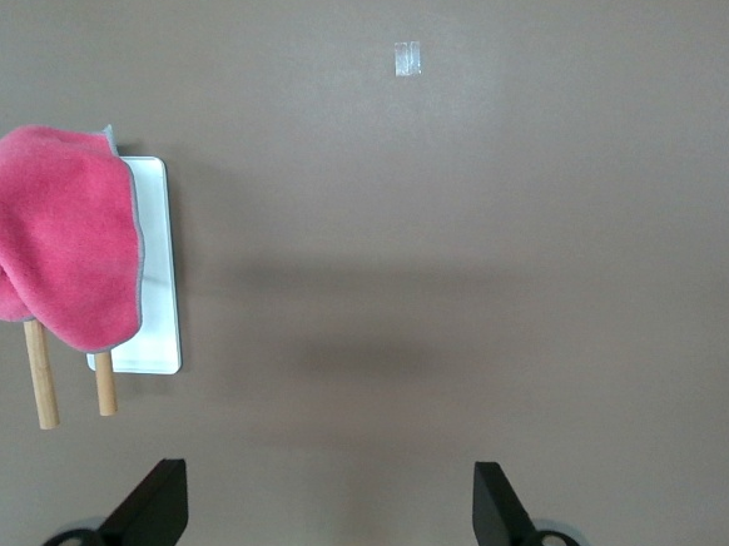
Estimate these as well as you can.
The depth of the point at column 613, row 519 is 57 cm.
The depth of the small white tray seen at column 159, row 271 is 52 cm.
The depth of the point at column 227, row 24 is 47 cm.
